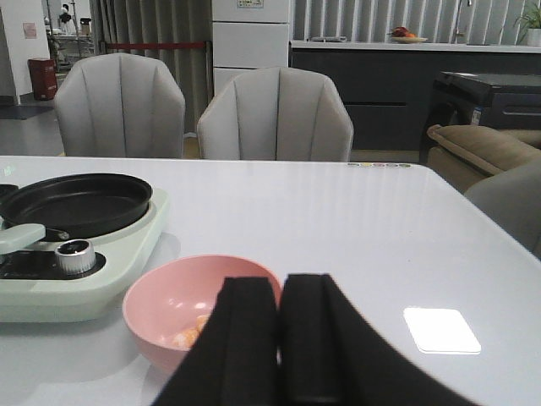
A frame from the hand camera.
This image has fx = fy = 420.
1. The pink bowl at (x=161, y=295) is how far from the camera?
14.9 inches.
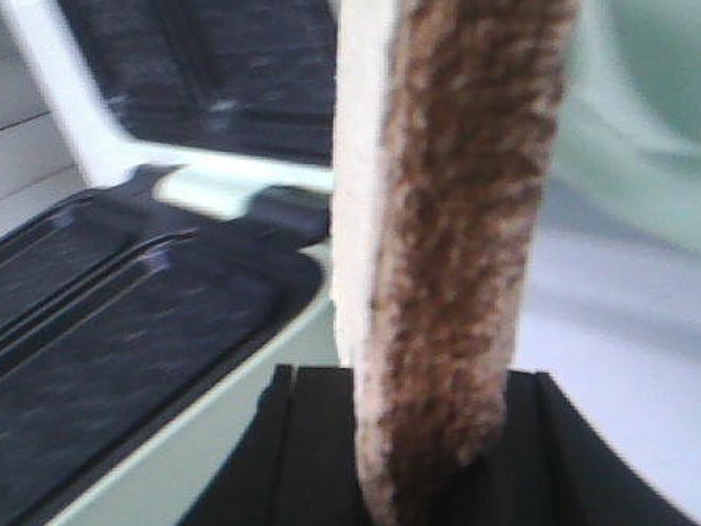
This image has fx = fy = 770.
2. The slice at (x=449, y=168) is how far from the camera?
2.8 inches.
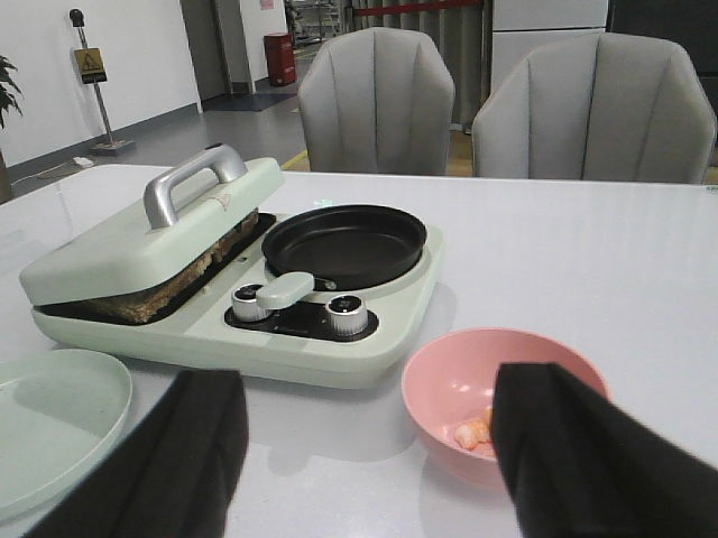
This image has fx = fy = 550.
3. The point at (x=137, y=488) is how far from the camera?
2.8 inches.
